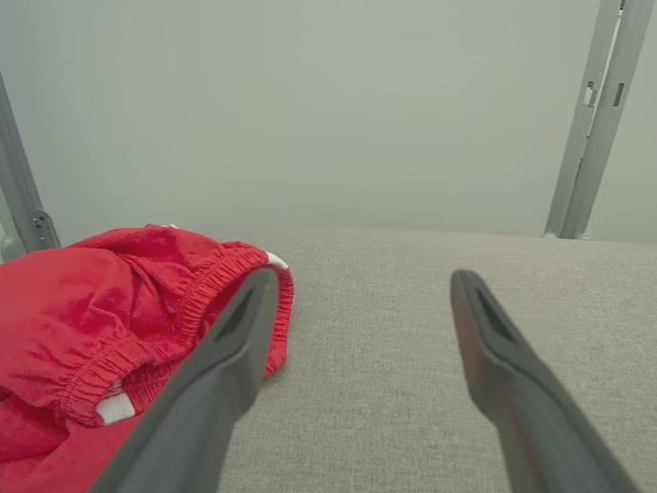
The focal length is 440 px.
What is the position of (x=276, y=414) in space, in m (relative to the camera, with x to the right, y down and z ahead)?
(-0.031, 0.102, 0.263)

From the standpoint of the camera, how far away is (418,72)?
0.69 metres

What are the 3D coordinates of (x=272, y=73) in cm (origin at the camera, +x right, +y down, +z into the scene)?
(-8.8, -27.8, 71.5)

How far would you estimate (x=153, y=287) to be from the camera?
11.05 inches

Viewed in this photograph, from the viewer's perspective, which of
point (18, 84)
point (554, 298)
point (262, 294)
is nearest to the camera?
point (262, 294)

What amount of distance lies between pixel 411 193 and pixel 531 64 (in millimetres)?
269

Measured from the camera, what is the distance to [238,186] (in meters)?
0.81

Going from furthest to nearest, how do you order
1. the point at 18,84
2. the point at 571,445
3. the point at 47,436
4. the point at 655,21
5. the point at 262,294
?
the point at 18,84
the point at 655,21
the point at 47,436
the point at 262,294
the point at 571,445

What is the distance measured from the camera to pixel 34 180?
85.3cm

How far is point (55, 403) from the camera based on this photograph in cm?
21.1

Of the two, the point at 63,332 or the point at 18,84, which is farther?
the point at 18,84

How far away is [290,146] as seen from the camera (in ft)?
2.51

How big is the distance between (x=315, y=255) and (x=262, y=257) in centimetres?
13.9

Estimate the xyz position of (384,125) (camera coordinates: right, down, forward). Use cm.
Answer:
(9.3, -20.0, 72.9)

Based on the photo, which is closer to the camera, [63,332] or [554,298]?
[63,332]

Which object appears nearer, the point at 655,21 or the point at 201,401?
the point at 201,401

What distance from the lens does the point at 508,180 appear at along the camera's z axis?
744 mm

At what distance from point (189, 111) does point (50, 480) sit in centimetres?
66.3

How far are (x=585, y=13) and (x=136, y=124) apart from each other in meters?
0.74

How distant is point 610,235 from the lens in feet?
2.51

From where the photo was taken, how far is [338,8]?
662 mm

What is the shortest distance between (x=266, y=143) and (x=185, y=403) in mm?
730

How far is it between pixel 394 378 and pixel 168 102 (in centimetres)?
65.5
